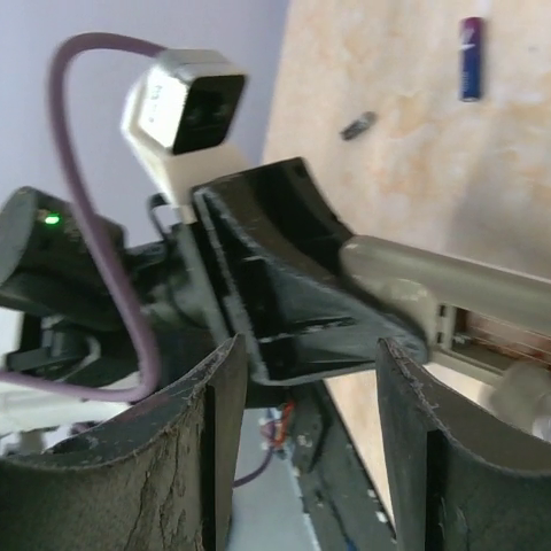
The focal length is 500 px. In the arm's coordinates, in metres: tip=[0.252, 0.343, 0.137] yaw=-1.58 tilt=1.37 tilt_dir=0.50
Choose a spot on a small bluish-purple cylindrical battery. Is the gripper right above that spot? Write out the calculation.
Small bluish-purple cylindrical battery: at (471, 31)
Spot straight below the gripper: (534, 350)
Gap right in the picture ≈ -0.049 m
Gap up in the picture ≈ 0.169 m
Picture right, in the arm's axes = (cos(yaw), sin(yaw)) = (cos(-1.58), sin(-1.58)) = (-0.009, -1.000)
Picture up, in the arm's axes = (-sin(yaw), cos(yaw)) = (1.000, -0.009)
Move = gap right * picture right + gap up * picture up = -0.049 * (-0.009, -1.000) + 0.169 * (1.000, -0.009) = (0.169, 0.047) m
Target = tip + move = (0.252, 0.343) + (0.169, 0.047) = (0.421, 0.390) m
Length of the move = sqrt(0.169^2 + 0.047^2) = 0.175 m
Lined up (within 0.02 m)? 0.175 >= 0.02, so no
